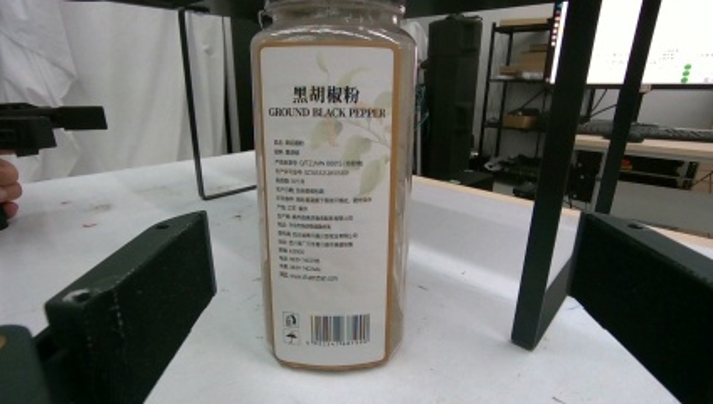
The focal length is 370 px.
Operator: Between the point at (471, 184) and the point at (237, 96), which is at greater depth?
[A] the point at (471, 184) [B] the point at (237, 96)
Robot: [B] the point at (237, 96)
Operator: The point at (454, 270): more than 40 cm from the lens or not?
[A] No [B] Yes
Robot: [A] No
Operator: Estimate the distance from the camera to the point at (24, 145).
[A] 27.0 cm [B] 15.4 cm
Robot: [A] 27.0 cm
